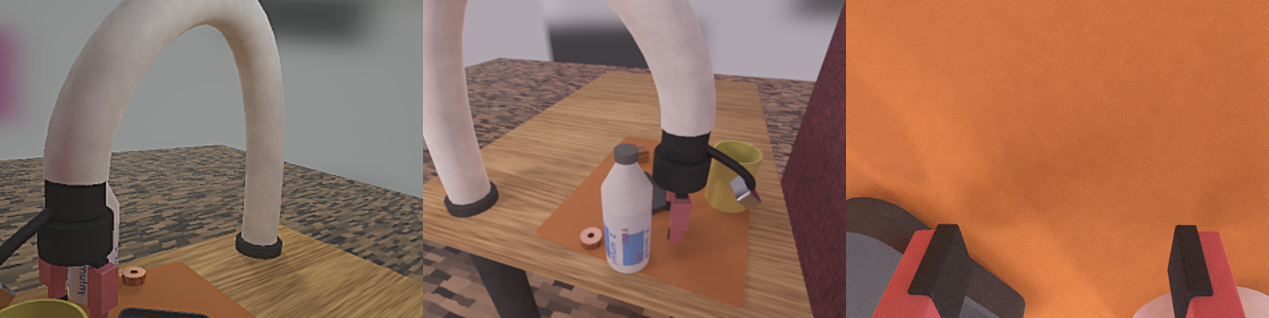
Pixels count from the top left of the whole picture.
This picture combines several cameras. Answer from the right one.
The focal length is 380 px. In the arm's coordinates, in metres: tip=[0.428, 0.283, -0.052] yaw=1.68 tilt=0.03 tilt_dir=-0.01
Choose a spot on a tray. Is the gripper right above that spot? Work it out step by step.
Tray: at (867, 270)
Spot straight below the gripper: (1071, 216)
Offset right in the image ≈ -0.076 m
Offset up in the image ≈ -0.027 m
Image right, in the arm's axes = (cos(yaw), sin(yaw)) = (cos(1.68), sin(1.68)) = (-0.109, 0.994)
Image up, in the arm's axes = (-sin(yaw), cos(yaw)) = (-0.994, -0.109)
Move = offset right × image right + offset up × image up = -0.076 × (-0.109, 0.994) + (-0.027) × (-0.994, -0.109) = (0.035, -0.073) m
Target = tip + move = (0.428, 0.283) + (0.035, -0.073) = (0.463, 0.210) m
Distance to move = √(0.035² + (-0.073)²) = 0.081 m
Lined up (within 0.02 m)? 0.081 ≥ 0.02, so no
